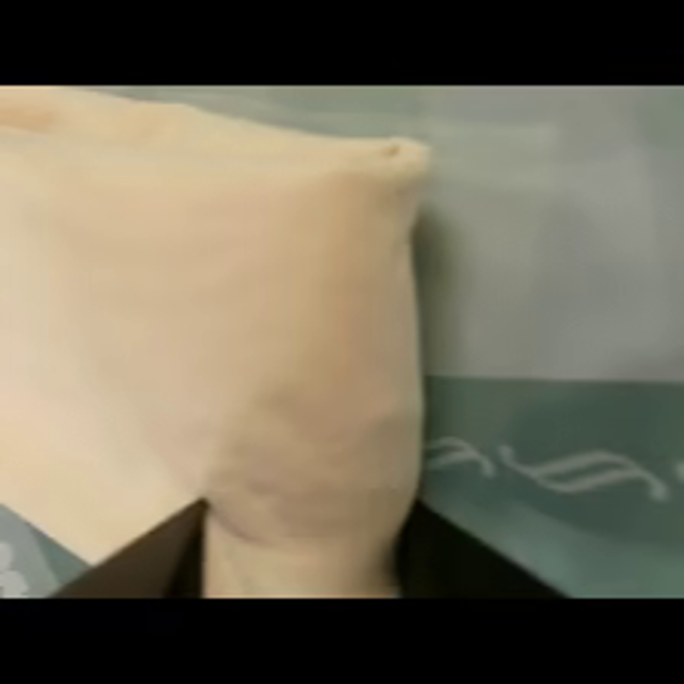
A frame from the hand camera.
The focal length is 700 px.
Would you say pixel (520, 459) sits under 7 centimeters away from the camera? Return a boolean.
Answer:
false
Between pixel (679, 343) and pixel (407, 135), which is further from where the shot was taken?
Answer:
pixel (407, 135)
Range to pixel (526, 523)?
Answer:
16.4 centimeters
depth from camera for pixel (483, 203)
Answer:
14.6 centimeters
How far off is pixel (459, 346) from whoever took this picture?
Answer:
16.0 centimeters
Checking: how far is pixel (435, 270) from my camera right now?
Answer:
15.2 centimeters
